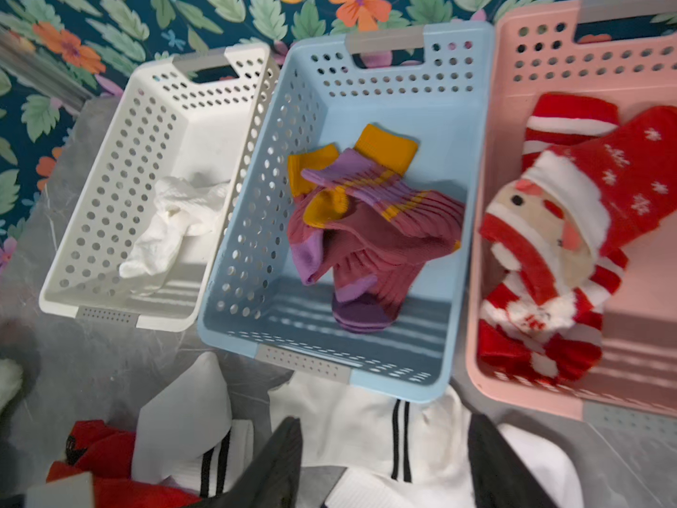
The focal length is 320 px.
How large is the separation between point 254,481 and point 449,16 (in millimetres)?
426

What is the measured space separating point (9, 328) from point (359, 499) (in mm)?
541

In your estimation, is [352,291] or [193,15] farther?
[193,15]

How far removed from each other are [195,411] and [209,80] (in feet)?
1.246

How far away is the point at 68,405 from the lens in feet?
1.388

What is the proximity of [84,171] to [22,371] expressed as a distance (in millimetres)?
284

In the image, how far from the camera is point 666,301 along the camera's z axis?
22.2 centimetres

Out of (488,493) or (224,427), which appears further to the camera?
(224,427)

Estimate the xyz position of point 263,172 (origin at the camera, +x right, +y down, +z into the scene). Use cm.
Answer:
(-7.1, -7.5, 32.5)

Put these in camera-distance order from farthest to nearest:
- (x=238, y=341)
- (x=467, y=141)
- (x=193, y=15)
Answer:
(x=193, y=15) > (x=467, y=141) > (x=238, y=341)

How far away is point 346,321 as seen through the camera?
30.4 cm

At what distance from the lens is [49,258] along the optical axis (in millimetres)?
526

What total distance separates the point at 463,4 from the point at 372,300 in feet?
1.025

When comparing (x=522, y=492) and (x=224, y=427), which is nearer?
(x=522, y=492)

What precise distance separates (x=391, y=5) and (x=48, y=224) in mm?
587

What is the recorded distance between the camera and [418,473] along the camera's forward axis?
0.817ft

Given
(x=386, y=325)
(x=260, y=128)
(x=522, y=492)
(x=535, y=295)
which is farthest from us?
(x=260, y=128)

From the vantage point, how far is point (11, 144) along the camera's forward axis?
60.8 centimetres

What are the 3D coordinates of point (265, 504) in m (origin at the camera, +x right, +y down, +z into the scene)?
(-0.015, 0.050, 0.071)

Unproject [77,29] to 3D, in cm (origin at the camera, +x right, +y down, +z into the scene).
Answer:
(-37.5, -30.5, 51.0)

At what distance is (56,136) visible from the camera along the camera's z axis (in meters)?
0.655

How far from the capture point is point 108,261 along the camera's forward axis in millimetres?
416

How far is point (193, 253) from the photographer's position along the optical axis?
0.417 metres
